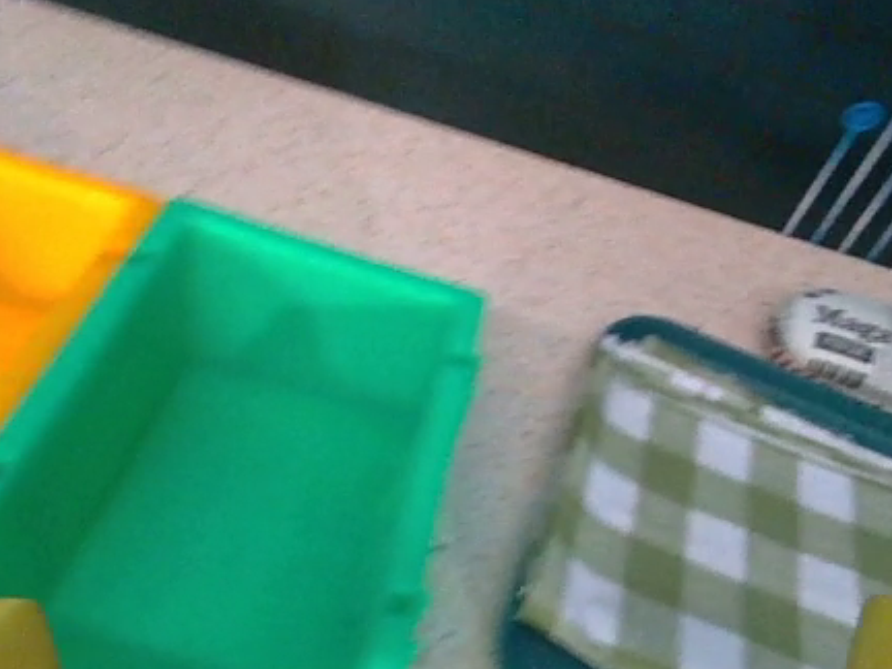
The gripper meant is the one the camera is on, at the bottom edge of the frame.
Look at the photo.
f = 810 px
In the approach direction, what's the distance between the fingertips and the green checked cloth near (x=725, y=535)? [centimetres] 19.3
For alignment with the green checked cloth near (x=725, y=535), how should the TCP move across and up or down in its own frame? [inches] right 4.6, down 5.8
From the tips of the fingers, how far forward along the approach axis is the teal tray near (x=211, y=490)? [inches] 6.9
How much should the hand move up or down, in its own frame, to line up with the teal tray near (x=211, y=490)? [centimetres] down 11.1
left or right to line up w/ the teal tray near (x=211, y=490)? left
